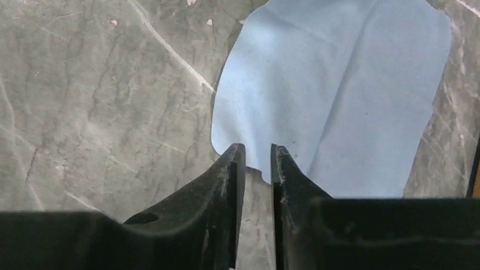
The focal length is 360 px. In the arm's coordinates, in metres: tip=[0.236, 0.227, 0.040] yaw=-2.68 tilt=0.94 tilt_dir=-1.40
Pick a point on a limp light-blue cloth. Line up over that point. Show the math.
Limp light-blue cloth: at (330, 80)
Going straight down, the gripper lands at: (235, 147)
Gap right in the picture ≈ 0.055 m
Gap up in the picture ≈ 0.036 m
Picture right, in the arm's axes = (cos(yaw), sin(yaw)) = (cos(-2.68), sin(-2.68)) = (-0.895, -0.445)
Picture up, in the arm's axes = (-sin(yaw), cos(yaw)) = (0.445, -0.895)
Move = gap right × picture right + gap up × picture up = 0.055 × (-0.895, -0.445) + 0.036 × (0.445, -0.895) = (-0.033, -0.057) m
New position = tip + move = (0.236, 0.227) + (-0.033, -0.057) = (0.203, 0.170) m
Length of the move = √((-0.033)² + (-0.057)²) = 0.066 m
Lined up to begin with (within 0.02 m)? 0.066 ≥ 0.02, so no
